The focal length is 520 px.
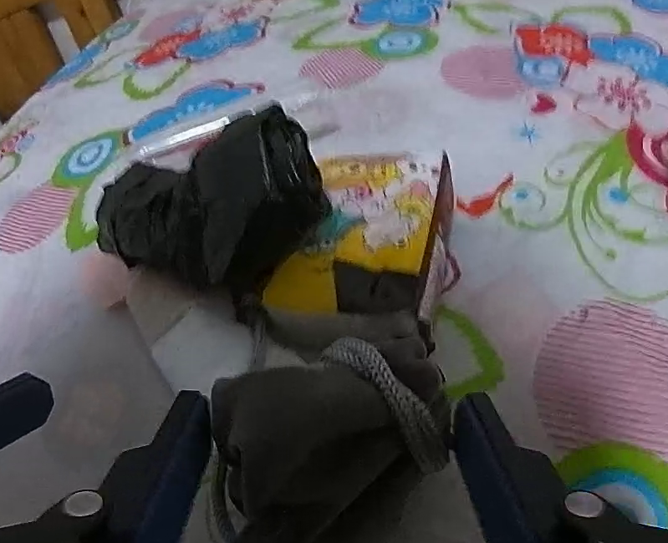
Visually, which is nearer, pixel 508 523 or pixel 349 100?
pixel 508 523

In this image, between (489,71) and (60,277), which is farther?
(489,71)

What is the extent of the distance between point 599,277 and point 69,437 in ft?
0.637

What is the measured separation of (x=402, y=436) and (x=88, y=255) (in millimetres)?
178

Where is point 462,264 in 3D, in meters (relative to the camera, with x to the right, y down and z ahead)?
(0.045, -0.003, 0.178)

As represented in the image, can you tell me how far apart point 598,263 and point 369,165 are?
0.090 metres

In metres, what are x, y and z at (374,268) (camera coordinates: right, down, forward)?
(0.012, -0.001, 0.152)

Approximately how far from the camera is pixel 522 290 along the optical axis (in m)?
0.166

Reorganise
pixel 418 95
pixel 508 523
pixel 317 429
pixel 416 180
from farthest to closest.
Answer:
pixel 418 95, pixel 416 180, pixel 317 429, pixel 508 523

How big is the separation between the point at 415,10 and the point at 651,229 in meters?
0.245

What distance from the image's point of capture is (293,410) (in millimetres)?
102

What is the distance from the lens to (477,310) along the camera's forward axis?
16.4cm

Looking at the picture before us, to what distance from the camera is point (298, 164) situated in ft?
0.479

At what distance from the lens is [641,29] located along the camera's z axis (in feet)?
0.912

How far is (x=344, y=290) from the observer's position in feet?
0.489

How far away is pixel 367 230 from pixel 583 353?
3.11 inches

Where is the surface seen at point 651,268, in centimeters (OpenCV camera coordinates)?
(11.4, -0.1, 16.0)

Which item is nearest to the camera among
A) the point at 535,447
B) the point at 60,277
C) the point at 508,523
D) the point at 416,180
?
the point at 508,523

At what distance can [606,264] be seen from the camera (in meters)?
0.165

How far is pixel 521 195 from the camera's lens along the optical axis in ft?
0.638

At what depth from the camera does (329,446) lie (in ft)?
0.338

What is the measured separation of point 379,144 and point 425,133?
0.022 metres

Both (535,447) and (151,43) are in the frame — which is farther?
(151,43)
